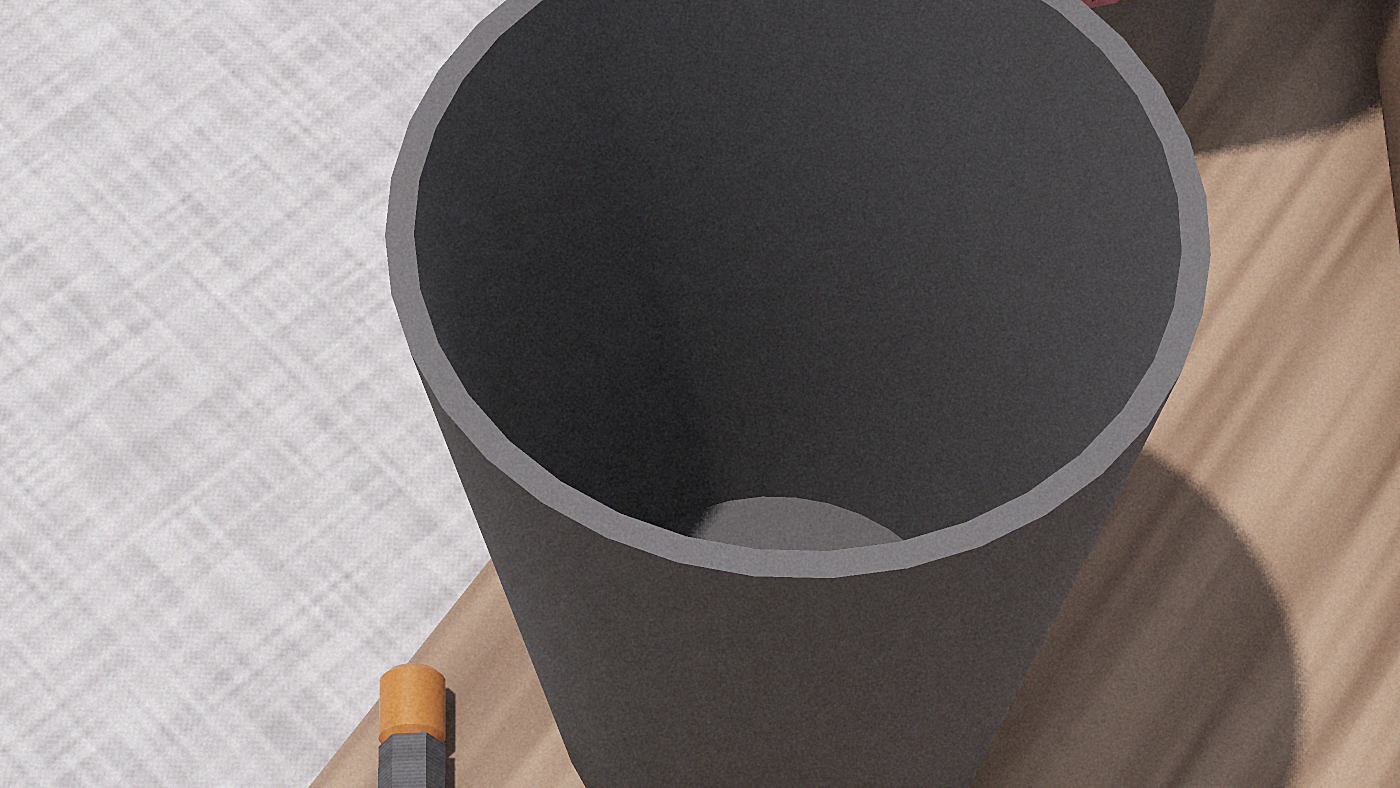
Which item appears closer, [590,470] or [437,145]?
[437,145]

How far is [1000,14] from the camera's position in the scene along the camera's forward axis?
31.9cm

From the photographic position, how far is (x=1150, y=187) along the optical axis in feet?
1.008

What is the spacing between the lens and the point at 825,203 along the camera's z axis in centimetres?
35.4

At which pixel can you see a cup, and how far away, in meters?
(793, 359), 0.378 meters

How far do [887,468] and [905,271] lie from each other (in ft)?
0.131

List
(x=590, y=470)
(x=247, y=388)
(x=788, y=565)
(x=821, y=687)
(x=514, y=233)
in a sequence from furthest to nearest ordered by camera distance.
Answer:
1. (x=247, y=388)
2. (x=590, y=470)
3. (x=514, y=233)
4. (x=821, y=687)
5. (x=788, y=565)

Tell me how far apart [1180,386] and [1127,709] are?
0.175 ft

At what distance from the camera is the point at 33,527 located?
40.6 cm

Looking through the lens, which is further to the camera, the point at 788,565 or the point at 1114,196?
the point at 1114,196

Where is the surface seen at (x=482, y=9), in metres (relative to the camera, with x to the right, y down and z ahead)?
(-0.035, -0.061, 0.456)

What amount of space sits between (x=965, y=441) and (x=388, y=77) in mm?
126

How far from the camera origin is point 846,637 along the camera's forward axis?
29.1 cm

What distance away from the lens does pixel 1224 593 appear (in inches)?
15.67

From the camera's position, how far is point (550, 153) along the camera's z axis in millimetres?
330

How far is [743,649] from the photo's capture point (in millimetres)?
294

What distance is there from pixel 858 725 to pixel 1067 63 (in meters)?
0.077

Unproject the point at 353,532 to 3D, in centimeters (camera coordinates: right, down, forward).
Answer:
(-4.9, 2.0, 40.5)
